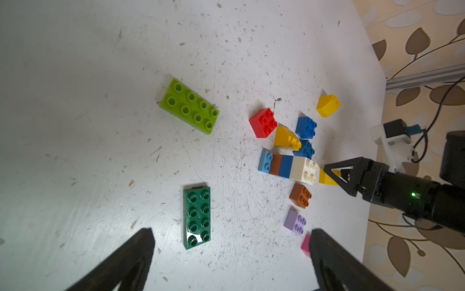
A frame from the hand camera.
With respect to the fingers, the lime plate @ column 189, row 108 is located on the left.
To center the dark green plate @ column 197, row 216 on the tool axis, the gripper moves 4.1 cm to the left and 6.9 cm down.
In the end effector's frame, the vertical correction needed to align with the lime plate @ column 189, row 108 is 4.1 cm up.
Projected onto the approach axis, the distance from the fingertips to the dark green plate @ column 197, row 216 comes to 7.4 cm.
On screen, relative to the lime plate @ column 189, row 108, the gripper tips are lower.
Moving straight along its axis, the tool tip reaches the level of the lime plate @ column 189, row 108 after 11.7 cm.
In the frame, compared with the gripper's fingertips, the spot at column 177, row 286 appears lower.
